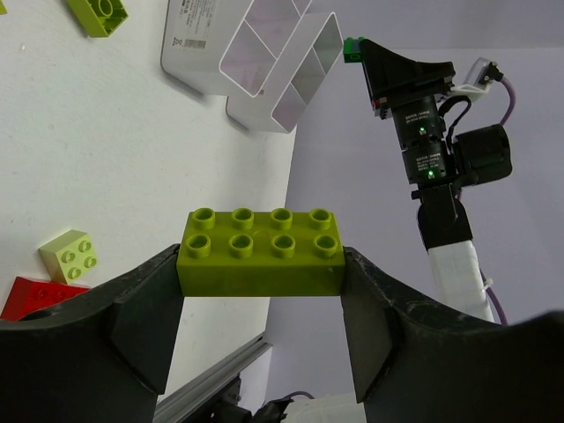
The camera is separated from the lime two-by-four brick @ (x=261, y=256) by 13 centimeters.
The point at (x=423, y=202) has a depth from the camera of 44 centimeters.
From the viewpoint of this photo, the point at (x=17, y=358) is 5 centimeters away.
